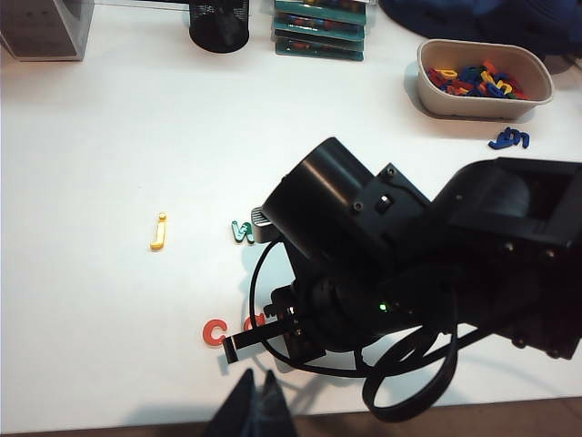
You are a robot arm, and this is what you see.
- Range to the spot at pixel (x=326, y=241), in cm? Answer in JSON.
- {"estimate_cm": 20.6}
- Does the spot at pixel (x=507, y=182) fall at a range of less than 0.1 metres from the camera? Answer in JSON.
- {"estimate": false}
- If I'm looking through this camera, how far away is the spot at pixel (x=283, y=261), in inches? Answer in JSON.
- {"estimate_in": 17.0}
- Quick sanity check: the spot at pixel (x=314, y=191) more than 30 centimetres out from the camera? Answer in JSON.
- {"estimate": false}
